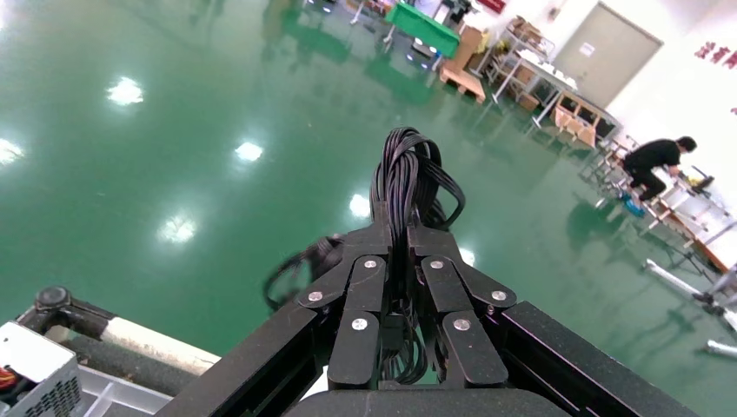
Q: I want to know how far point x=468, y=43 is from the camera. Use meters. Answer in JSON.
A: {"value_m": 6.68}
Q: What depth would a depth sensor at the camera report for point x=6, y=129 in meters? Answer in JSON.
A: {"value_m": 1.71}
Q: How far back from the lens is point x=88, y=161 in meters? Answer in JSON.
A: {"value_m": 1.80}
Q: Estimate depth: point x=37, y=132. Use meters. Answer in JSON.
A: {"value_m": 1.78}
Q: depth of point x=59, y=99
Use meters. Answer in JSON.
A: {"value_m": 2.00}
